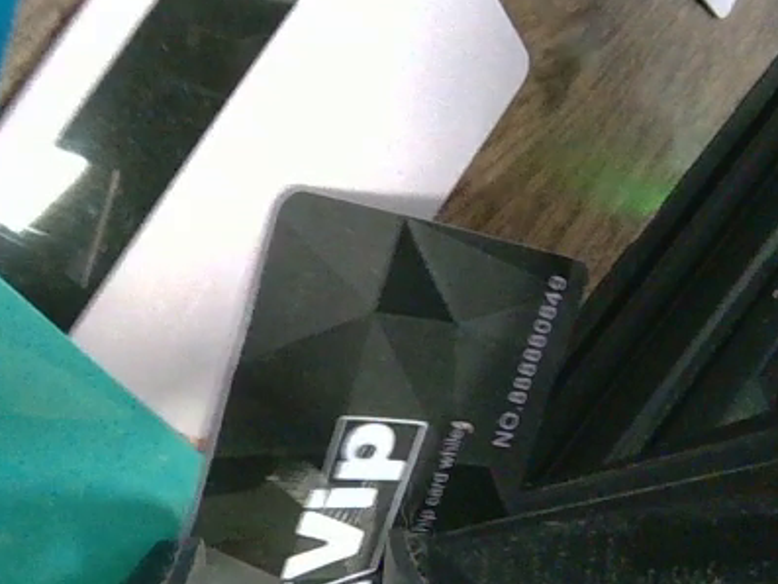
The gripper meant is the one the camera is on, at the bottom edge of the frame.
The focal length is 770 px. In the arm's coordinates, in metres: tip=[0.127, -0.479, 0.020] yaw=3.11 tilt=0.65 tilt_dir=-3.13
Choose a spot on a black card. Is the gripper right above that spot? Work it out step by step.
Black card: at (404, 351)
Where the gripper would land: (253, 540)
Offset right in the picture ≈ 0.023 m
Offset up in the picture ≈ 0.022 m
Picture right, in the arm's axes = (cos(yaw), sin(yaw)) = (cos(3.11), sin(3.11)) = (-1.000, 0.032)
Picture up, in the arm's axes = (-sin(yaw), cos(yaw)) = (-0.032, -1.000)
Move = offset right * picture right + offset up * picture up = 0.023 * (-1.000, 0.032) + 0.022 * (-0.032, -1.000) = (-0.024, -0.021) m
New position = tip + move = (0.127, -0.479) + (-0.024, -0.021) = (0.103, -0.500) m
Distance to move = sqrt((-0.024)^2 + (-0.021)^2) = 0.032 m
Lined up (within 0.02 m)? 0.032 >= 0.02, so no
